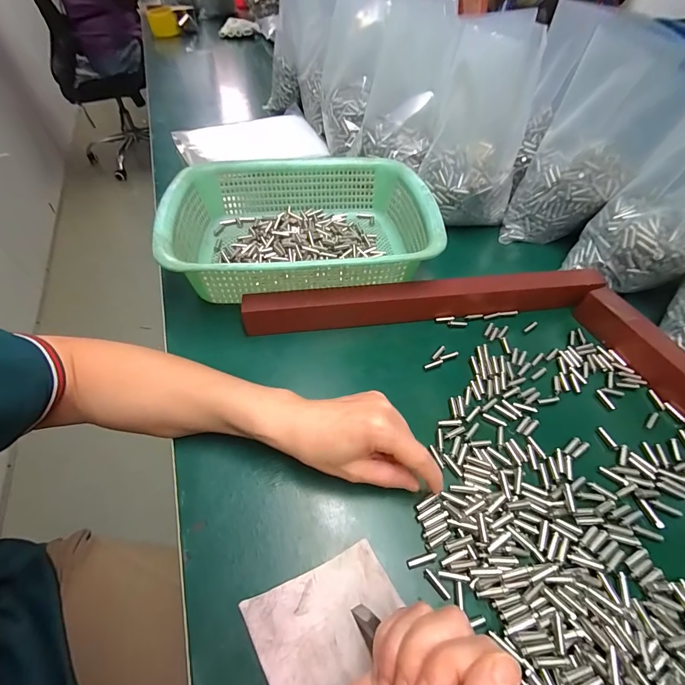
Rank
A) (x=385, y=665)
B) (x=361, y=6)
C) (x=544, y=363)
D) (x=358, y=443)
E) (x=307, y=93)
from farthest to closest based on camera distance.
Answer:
(x=307, y=93) → (x=361, y=6) → (x=544, y=363) → (x=358, y=443) → (x=385, y=665)

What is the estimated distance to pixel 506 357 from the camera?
14.34 inches

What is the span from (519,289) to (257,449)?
318mm

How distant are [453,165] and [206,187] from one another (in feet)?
1.059

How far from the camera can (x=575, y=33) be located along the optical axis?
43.5cm

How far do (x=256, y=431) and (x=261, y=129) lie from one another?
0.630 meters

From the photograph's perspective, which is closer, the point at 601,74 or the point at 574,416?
the point at 574,416

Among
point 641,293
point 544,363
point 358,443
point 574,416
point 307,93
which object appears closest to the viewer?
point 358,443

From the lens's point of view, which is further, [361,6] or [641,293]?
[361,6]

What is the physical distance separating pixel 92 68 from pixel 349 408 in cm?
237.4

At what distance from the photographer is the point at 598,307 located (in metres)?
0.381

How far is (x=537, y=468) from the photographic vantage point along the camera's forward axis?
0.292m

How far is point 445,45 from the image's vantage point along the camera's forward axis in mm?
437

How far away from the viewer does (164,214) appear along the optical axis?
0.375 meters

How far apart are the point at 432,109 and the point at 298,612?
593 mm

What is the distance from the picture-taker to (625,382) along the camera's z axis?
349 millimetres

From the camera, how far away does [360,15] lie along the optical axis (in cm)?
55.7

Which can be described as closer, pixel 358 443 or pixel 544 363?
pixel 358 443

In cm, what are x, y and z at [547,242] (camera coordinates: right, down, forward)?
(29.1, -14.1, 50.3)

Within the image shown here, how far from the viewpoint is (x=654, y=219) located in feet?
1.246

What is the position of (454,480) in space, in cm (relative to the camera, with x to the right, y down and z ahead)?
(9.0, 11.1, 28.5)

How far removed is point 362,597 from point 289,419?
0.414ft

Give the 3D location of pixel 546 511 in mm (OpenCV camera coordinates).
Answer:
(155, 128, 268)
